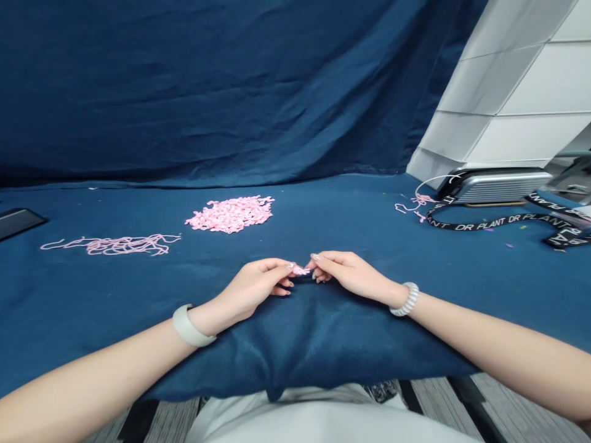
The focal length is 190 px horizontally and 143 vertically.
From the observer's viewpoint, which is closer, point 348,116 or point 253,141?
point 348,116

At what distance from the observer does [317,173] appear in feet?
2.20

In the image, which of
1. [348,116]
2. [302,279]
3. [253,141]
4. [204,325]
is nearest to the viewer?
[204,325]

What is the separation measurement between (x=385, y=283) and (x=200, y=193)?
2.015 ft

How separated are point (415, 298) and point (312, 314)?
13.3 centimetres

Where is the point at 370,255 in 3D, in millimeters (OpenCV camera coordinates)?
(144, 86, 368)

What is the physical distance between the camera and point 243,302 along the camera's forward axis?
226 millimetres

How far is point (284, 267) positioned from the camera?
266 millimetres

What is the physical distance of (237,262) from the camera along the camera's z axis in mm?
354

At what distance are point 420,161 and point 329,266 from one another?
2.117ft

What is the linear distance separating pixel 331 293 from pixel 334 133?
553mm

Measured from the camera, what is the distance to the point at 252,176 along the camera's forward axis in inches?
25.33

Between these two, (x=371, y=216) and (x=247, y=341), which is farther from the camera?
(x=371, y=216)

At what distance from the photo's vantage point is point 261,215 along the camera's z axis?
479mm

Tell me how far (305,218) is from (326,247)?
0.393 ft

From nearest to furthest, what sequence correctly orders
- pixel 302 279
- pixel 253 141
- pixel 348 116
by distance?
pixel 302 279, pixel 348 116, pixel 253 141

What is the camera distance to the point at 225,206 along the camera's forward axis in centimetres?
50.2

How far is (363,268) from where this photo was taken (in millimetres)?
254

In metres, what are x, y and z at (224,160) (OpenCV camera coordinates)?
(-0.229, -0.261, 0.628)

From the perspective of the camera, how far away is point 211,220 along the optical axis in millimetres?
462

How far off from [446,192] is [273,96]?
55.0cm

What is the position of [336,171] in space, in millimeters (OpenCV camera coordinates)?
(149, -241, 699)

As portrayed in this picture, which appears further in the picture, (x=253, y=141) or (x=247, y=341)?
(x=253, y=141)
